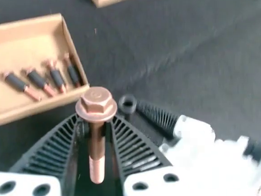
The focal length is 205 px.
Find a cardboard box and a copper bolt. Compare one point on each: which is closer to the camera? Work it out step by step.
Cardboard box: pixel (23, 38), depth ≈ 37.0 cm
Copper bolt: pixel (94, 135), depth ≈ 12.4 cm
Depths: 12.4 < 37.0
Closer to the camera: copper bolt
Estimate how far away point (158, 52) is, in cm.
42.0
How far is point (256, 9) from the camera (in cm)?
51.0
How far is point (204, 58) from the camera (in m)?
0.43
